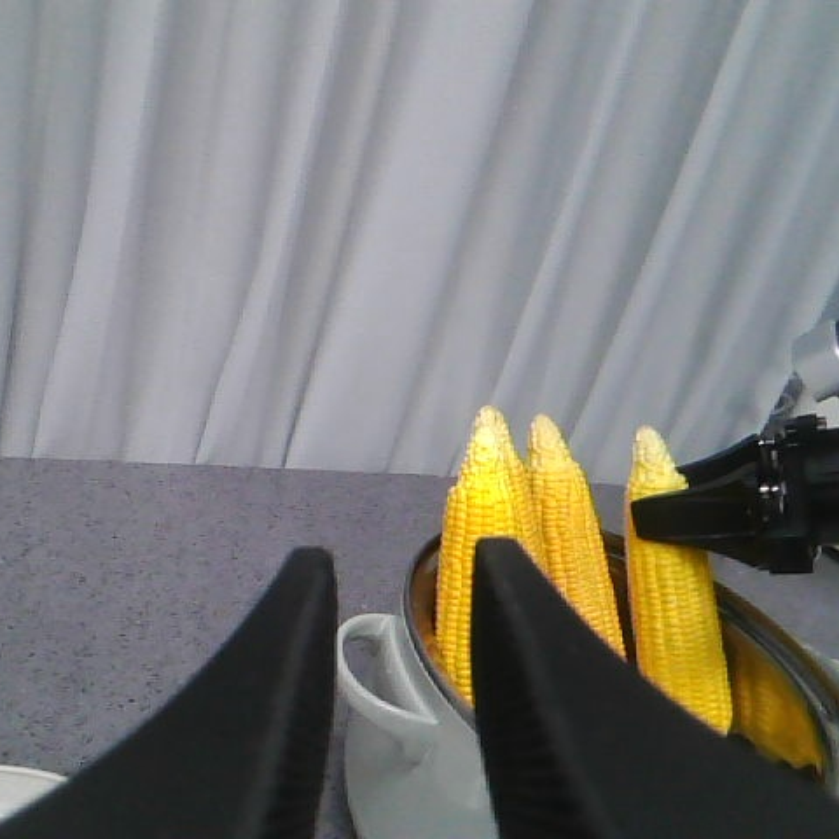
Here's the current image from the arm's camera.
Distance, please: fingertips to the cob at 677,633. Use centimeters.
40.1 centimetres
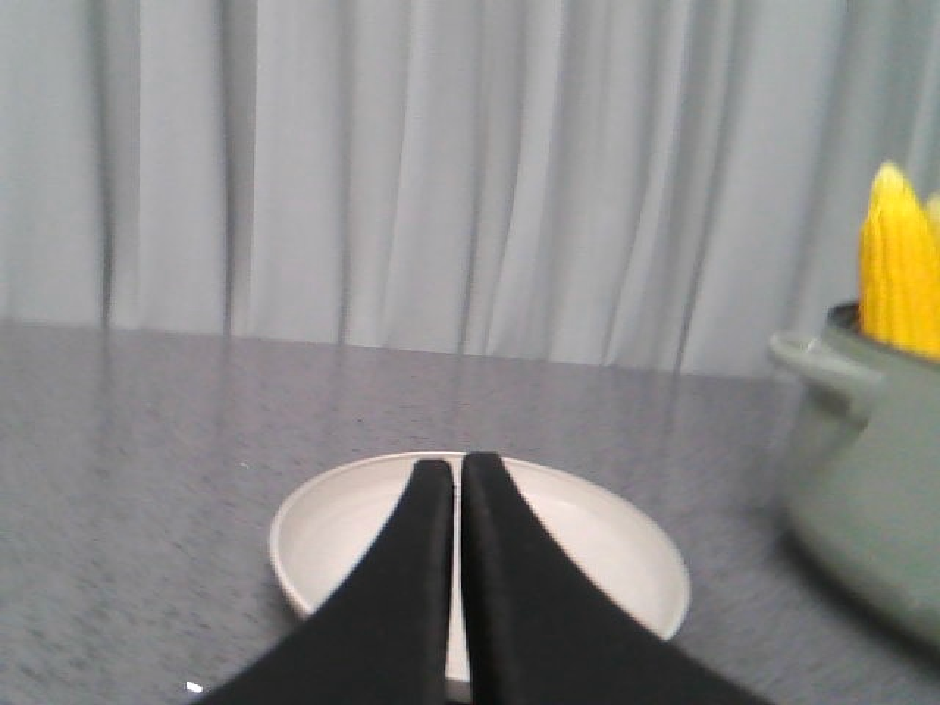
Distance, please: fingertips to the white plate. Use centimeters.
27.2 centimetres
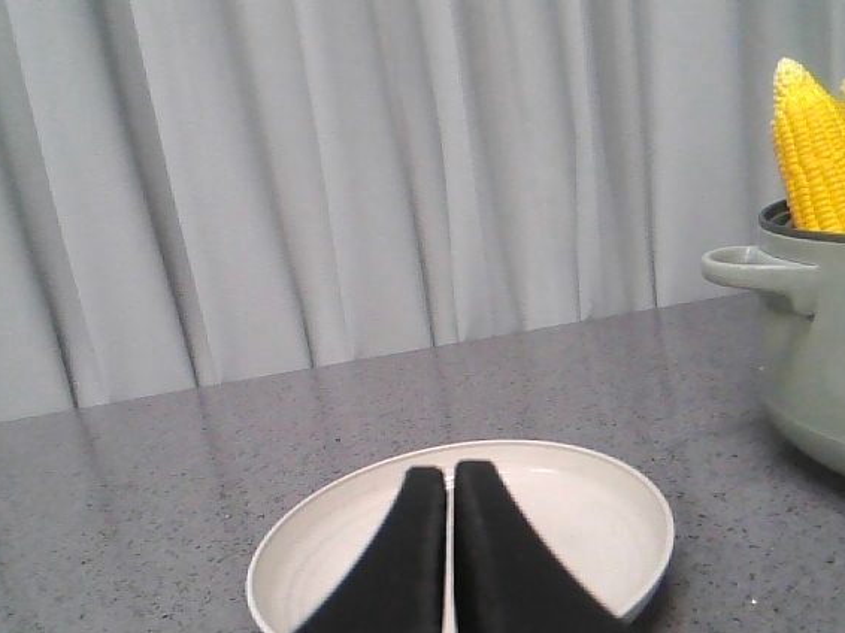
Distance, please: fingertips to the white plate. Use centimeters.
27.7 centimetres
